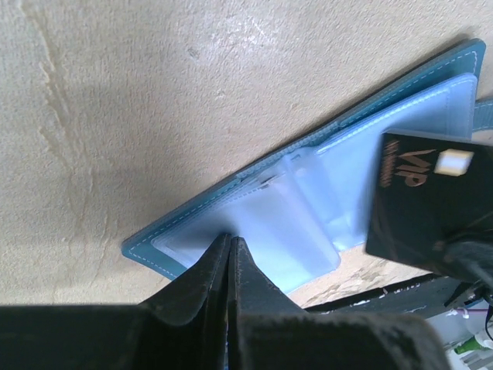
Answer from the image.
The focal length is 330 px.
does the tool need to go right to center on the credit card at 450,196 yep
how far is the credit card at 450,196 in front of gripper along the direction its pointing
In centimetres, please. roughly 0.6 centimetres
